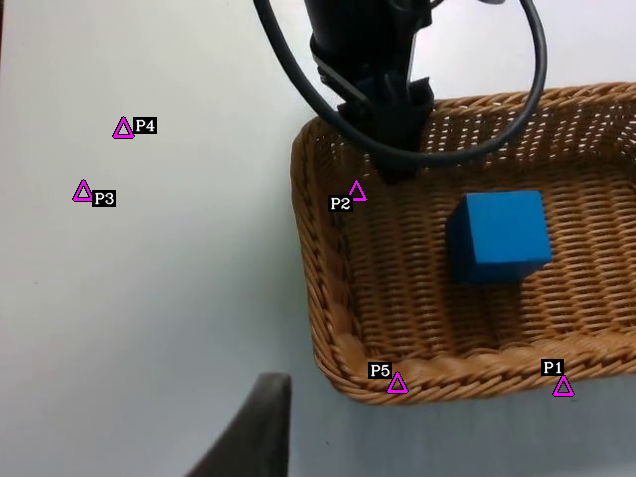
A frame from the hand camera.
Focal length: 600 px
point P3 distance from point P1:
37.5 cm
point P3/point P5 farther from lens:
point P3
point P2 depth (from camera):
45.5 cm
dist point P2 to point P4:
18.6 cm
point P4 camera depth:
47.0 cm
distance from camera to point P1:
43.2 cm
